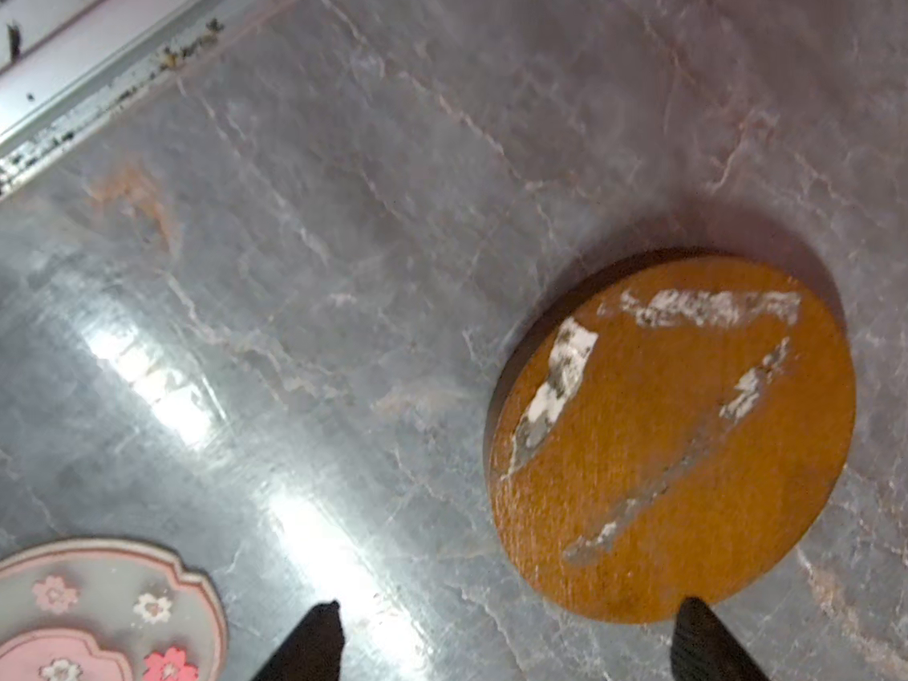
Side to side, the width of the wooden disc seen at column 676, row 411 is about 10.8 cm.
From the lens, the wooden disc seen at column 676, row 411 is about 14.8 cm away.
